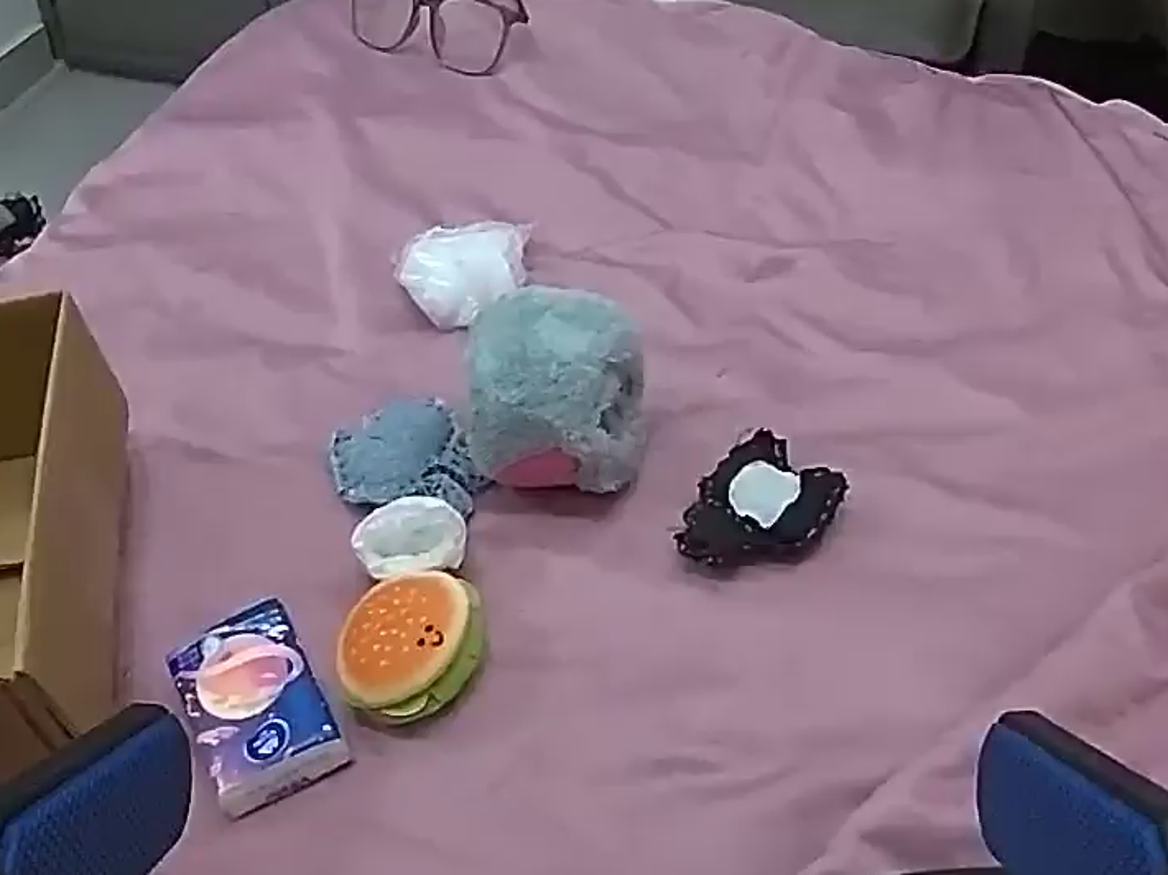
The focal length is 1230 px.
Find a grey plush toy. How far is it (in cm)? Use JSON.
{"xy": [558, 364], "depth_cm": 47.4}
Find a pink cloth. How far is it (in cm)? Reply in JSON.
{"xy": [1162, 408], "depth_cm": 53.7}
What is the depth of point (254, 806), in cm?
43.4
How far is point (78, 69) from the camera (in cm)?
181.3
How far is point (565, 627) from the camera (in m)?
0.477
